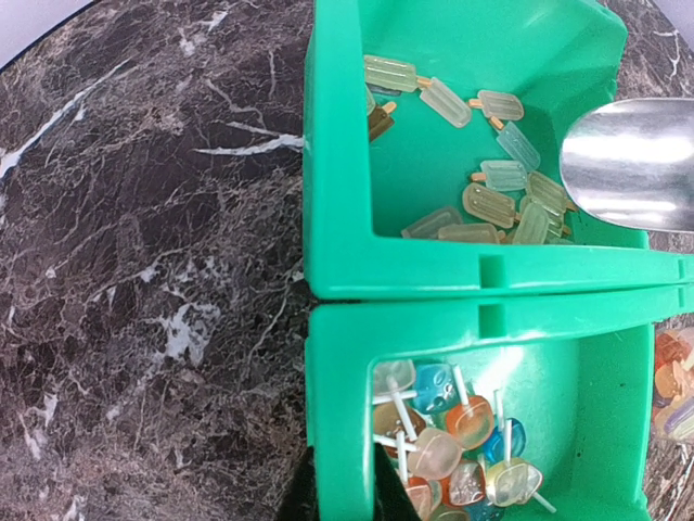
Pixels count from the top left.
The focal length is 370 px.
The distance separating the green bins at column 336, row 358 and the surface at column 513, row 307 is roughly 3.8 cm.
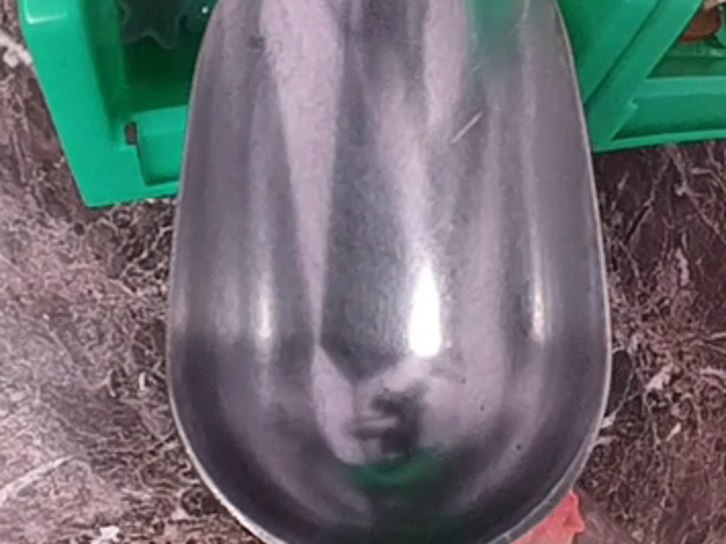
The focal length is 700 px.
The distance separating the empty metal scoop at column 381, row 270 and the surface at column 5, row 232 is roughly 13.2 cm.
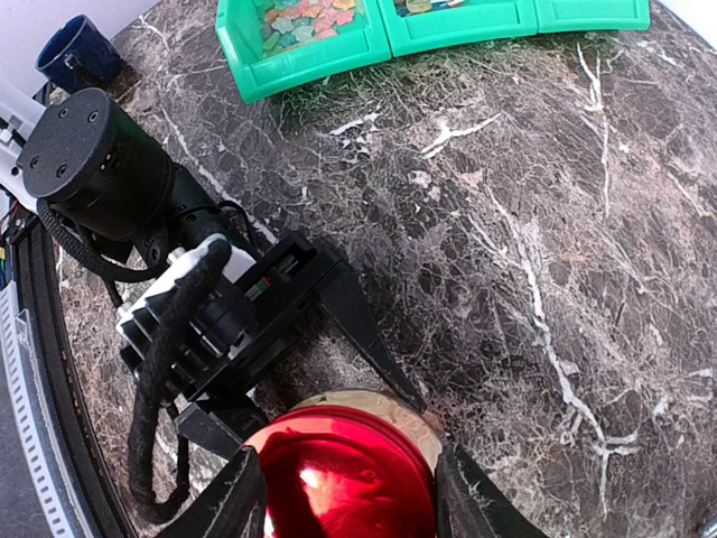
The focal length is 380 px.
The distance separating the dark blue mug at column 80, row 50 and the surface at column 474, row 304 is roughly 47.9 cm.
